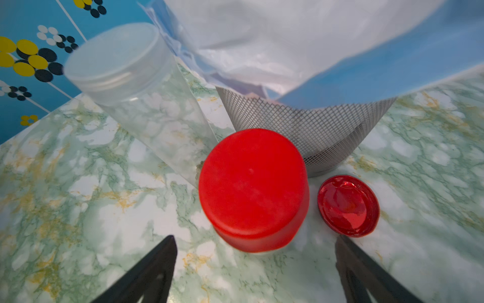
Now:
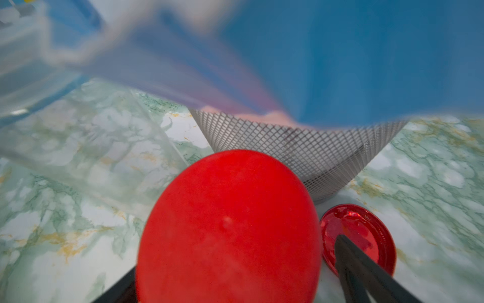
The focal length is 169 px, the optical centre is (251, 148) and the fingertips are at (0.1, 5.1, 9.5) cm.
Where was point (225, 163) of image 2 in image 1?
[246, 137]
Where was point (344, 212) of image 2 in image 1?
[341, 182]
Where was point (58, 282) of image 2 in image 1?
[119, 225]
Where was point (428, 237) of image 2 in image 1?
[410, 203]
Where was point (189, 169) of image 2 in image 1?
[223, 141]
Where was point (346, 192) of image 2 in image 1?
[344, 166]
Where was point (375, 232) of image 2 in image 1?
[365, 198]
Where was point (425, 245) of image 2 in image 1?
[406, 209]
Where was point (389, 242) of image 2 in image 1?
[375, 205]
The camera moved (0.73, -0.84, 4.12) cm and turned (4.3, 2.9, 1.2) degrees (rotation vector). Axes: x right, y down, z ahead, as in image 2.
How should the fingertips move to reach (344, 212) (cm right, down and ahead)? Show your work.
Match in image 1: (341, 182)
Lens distortion: small
With the camera's turn undone = (341, 182) rotated by (-4.3, -2.9, -1.2) degrees = (333, 193)
Parallax in y = 193 - 212 = -19 px
Pixels from centre = 193 - 148 = 45 px
Depth = (focal length * move down - pixels from centre * move ahead) / parallax = (169 * (-0.84) - 45 * 4.12) / (-19) = (-141.96 - 185.4) / (-19) = -327.36 / (-19) = 17.2 cm
Right of the camera ~ 9.5 cm
Down from the camera ~ 6.1 cm
From the fingertips = (right, down, depth) - fingertips = (9.5, 6.1, 17.2) - (0.1, 5.1, 9.5) = (9.4, 1.0, 7.7) cm
Between the fingers? no
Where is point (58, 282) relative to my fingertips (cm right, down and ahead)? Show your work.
Match in image 1: (119, 225)
Lens distortion: small
With the camera's turn undone = (119, 225) rotated by (-4.3, -2.9, -1.2) degrees = (101, 248)
Parallax in x = 101 - 58 = 43 px
Pixels from centre = 101 - 251 = -150 px
Depth = (focal length * move right - pixels from centre * move ahead) / parallax = (169 * 0.73 - (-150) * 4.12) / 43 = (123.37 - (-618)) / 43 = 741.37 / 43 = 17.2 cm
Right of the camera ~ -19.7 cm
Down from the camera ~ 12.7 cm
From the fingertips = (right, down, depth) - fingertips = (-19.7, 12.7, 17.2) - (0.1, 5.1, 9.5) = (-19.8, 7.6, 7.7) cm
Between the fingers? no
